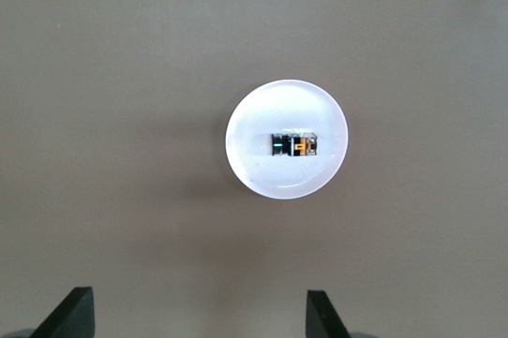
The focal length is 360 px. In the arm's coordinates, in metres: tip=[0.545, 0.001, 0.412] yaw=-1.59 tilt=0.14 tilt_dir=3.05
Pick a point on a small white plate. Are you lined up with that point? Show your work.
Small white plate: pixel (286, 109)
Spot straight below the gripper: (220, 137)
Offset right in the image ≈ 0.101 m
Offset up in the image ≈ 0.044 m
Image right, in the arm's axes = (cos(yaw), sin(yaw)) = (cos(-1.59), sin(-1.59)) = (-0.019, -1.000)
Image up, in the arm's axes = (-sin(yaw), cos(yaw)) = (1.000, -0.019)
Move = offset right * image right + offset up * image up = 0.101 * (-0.019, -1.000) + 0.044 * (1.000, -0.019) = (0.042, -0.102) m
New position = tip + move = (0.545, 0.001) + (0.042, -0.102) = (0.587, -0.101) m
Distance to move = sqrt(0.042^2 + (-0.102)^2) = 0.110 m
Lined up (within 0.02 m)? 0.110 >= 0.02, so no
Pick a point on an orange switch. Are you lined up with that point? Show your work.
Orange switch: pixel (296, 144)
Spot straight below the gripper: (220, 137)
Offset right in the image ≈ 0.113 m
Offset up in the image ≈ -0.005 m
Image right, in the arm's axes = (cos(yaw), sin(yaw)) = (cos(-1.59), sin(-1.59)) = (-0.019, -1.000)
Image up, in the arm's axes = (-sin(yaw), cos(yaw)) = (1.000, -0.019)
Move = offset right * image right + offset up * image up = 0.113 * (-0.019, -1.000) + (-0.005) * (1.000, -0.019) = (-0.007, -0.113) m
New position = tip + move = (0.545, 0.001) + (-0.007, -0.113) = (0.538, -0.112) m
Distance to move = sqrt((-0.007)^2 + (-0.113)^2) = 0.113 m
Lined up (within 0.02 m)? 0.113 >= 0.02, so no
